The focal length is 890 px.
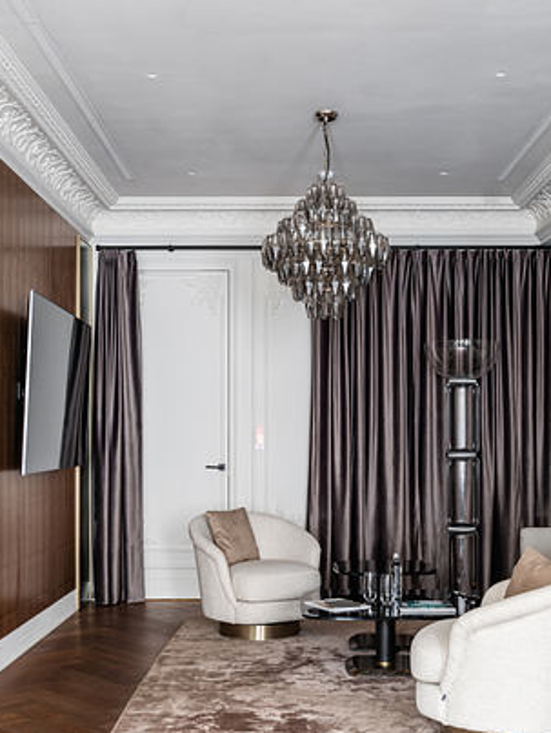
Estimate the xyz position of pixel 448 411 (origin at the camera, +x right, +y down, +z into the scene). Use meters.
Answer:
(1.28, 0.34, 6.61)

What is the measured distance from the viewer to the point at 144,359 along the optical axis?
6840 mm

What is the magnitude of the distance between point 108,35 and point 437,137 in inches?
83.8

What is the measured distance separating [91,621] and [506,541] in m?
3.04

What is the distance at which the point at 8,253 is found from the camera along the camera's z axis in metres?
4.80

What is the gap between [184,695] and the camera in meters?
4.06

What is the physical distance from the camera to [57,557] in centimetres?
577

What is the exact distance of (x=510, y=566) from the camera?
6479mm

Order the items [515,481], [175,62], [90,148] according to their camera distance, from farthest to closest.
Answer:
1. [515,481]
2. [90,148]
3. [175,62]

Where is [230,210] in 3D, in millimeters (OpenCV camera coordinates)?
(-333, -1138, 6662)

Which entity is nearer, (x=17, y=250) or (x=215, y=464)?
(x=17, y=250)

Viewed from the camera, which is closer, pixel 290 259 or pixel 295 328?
pixel 290 259

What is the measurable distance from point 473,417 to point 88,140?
10.7 feet

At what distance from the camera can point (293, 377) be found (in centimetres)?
679

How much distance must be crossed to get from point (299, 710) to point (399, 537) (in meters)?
2.81

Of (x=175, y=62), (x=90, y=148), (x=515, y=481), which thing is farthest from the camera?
(x=515, y=481)

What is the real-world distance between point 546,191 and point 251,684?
385 cm

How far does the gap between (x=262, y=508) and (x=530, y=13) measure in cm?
398

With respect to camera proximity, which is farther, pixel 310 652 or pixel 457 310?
pixel 457 310

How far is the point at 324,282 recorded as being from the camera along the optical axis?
190 inches

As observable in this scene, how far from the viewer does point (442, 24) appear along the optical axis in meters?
3.91

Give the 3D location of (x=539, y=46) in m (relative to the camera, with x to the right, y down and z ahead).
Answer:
(1.18, -1.43, 4.14)

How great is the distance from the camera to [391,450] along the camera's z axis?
6.58m
